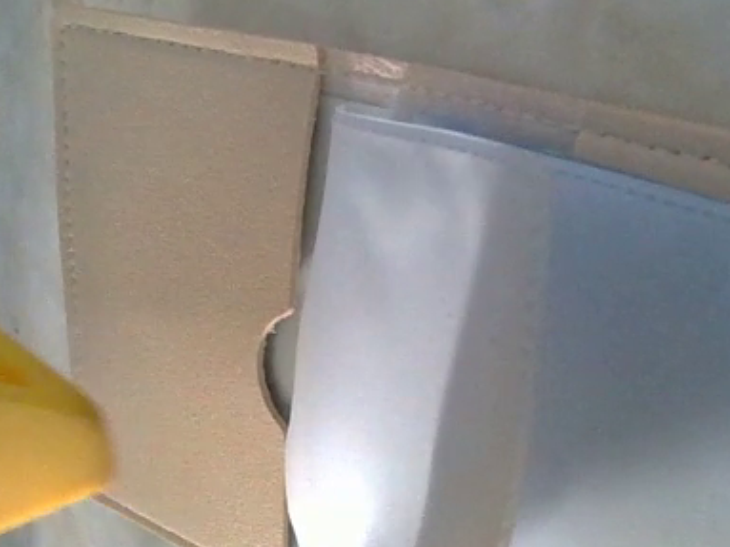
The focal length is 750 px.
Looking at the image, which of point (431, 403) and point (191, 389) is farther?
point (191, 389)

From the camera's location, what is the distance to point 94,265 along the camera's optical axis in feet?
0.62

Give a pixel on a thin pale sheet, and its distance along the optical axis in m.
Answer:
[406,340], 0.105 m

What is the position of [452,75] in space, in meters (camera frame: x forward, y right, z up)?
(0.102, 0.012, 0.026)

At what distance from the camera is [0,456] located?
0.337 feet

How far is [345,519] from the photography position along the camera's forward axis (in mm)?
119

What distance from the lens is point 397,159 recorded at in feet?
0.35

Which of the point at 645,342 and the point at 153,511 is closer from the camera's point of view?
the point at 645,342

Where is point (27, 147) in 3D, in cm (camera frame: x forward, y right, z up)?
(21.3, -9.1, 3.4)

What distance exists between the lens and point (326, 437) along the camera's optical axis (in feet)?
0.39

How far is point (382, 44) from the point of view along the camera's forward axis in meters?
0.11

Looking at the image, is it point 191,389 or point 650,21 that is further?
point 191,389

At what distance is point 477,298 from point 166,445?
10.9 centimetres

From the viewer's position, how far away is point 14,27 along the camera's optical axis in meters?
0.20

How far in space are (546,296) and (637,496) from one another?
27mm

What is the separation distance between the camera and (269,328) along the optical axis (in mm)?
139

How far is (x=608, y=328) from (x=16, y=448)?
3.12 inches

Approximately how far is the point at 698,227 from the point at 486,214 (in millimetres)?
26
